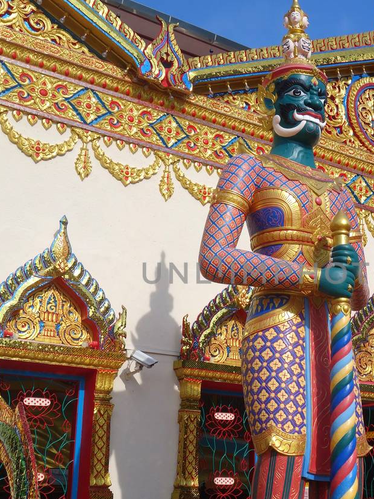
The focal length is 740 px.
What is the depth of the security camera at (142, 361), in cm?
481.6
